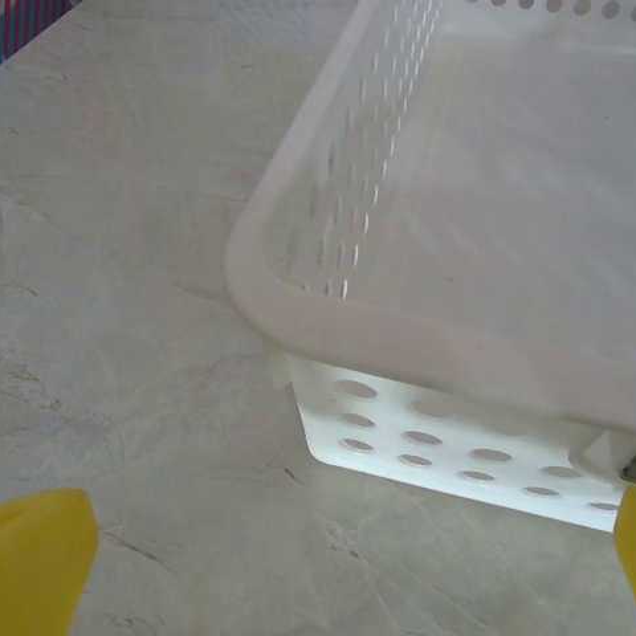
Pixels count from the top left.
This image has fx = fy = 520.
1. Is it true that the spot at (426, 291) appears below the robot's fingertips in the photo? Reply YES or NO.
NO.
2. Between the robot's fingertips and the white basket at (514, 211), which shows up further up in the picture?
The white basket at (514, 211).
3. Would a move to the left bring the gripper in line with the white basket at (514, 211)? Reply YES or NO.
NO.
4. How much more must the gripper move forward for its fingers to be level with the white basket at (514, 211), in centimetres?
14 cm.
